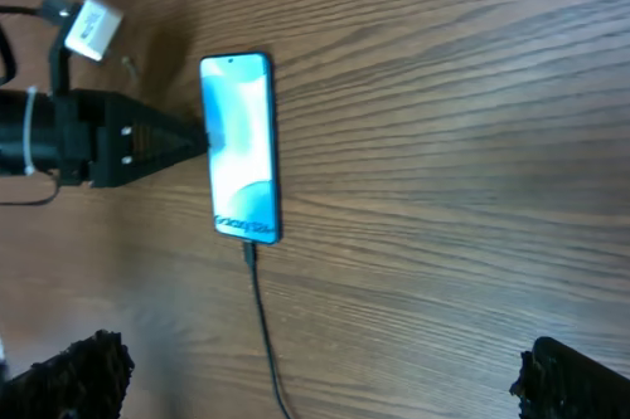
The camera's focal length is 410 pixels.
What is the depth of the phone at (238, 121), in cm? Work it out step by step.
True size ≈ 15.5 cm
Opposite edges: (234, 54), (246, 239)
Size in the image = √((246 − 234)² + (239 − 54)²) = 185 px
Depth = focal length × true size ÷ size in the image = 410 × 15.5 ÷ 185 = 34.4 cm
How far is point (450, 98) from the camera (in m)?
0.255
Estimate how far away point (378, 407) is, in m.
0.347
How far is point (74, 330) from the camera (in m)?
0.619
